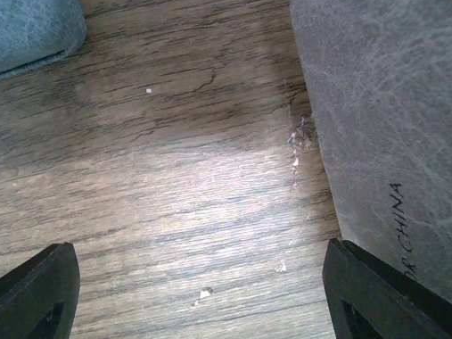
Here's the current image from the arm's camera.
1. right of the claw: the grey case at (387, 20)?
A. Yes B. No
A
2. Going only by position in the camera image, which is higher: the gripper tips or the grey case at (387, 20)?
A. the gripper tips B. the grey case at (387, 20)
B
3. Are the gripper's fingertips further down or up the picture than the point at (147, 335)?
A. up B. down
A
